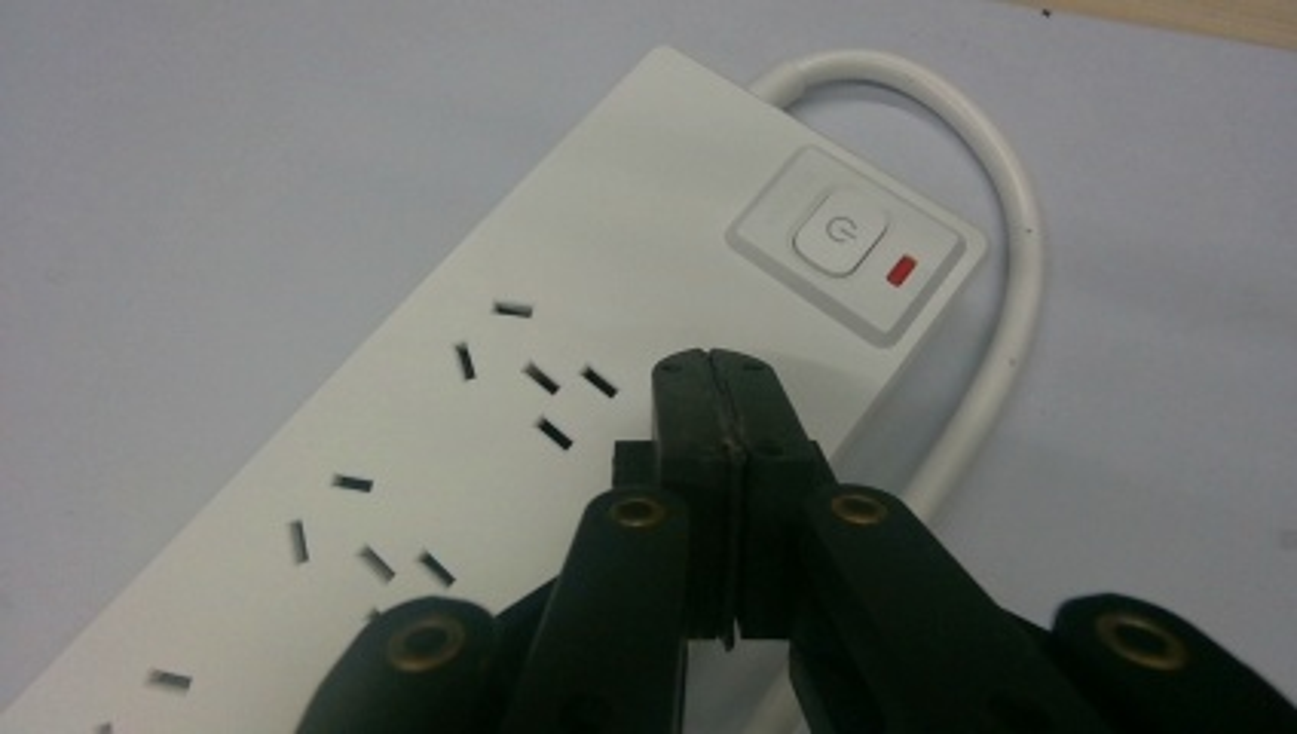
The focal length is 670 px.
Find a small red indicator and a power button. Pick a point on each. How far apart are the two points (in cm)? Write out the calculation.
Small red indicator: pixel (906, 264), depth ~ 12.3 cm
Power button: pixel (845, 227), depth ~ 12.6 cm
Offset across the image ~ 1.3 cm
Depth offset = 12.6 - 12.3 = 0.3 cm
Distance = sqrt(offset across the image**2 + depth offset**2) = sqrt(1.3**2 + 0.3**2) = 1.3 cm
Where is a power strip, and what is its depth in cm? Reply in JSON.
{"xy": [698, 230], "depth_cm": 13.2}
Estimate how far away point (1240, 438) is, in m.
0.13
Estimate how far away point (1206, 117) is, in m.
0.16
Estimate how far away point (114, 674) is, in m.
0.12
